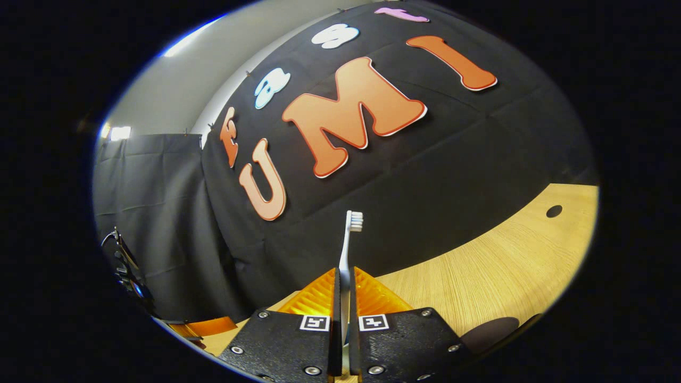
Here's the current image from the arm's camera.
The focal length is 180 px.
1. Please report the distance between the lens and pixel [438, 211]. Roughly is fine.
I'd say 40 centimeters.
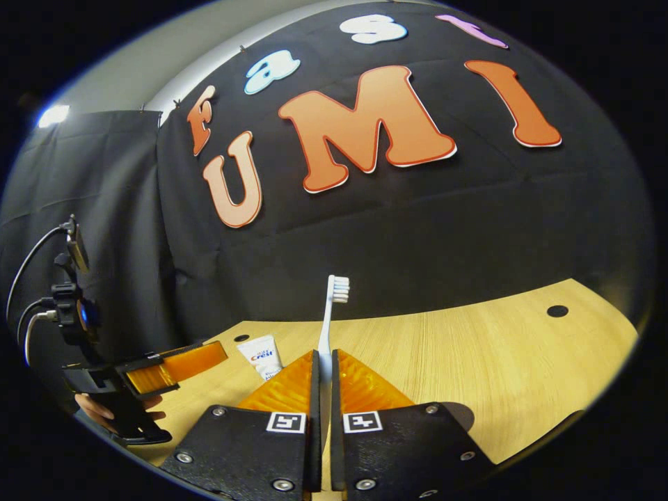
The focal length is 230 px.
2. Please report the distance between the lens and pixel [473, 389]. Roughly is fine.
I'd say 21 centimeters.
